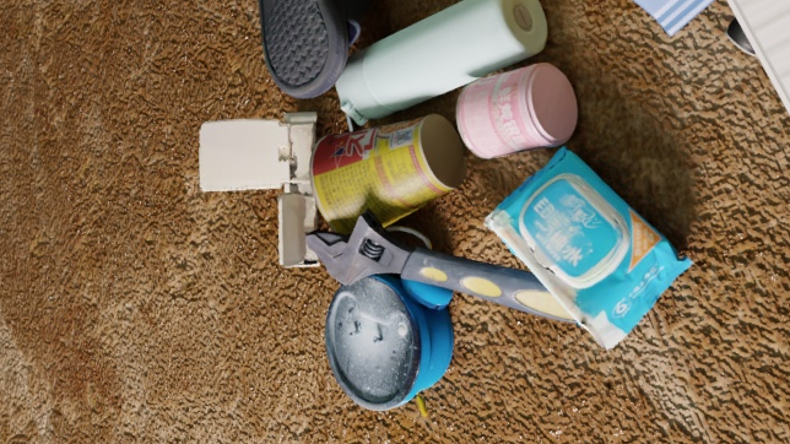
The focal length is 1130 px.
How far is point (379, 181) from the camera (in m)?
0.934
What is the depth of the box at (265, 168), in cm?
102.3
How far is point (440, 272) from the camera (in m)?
0.910
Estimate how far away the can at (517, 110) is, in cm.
90.5
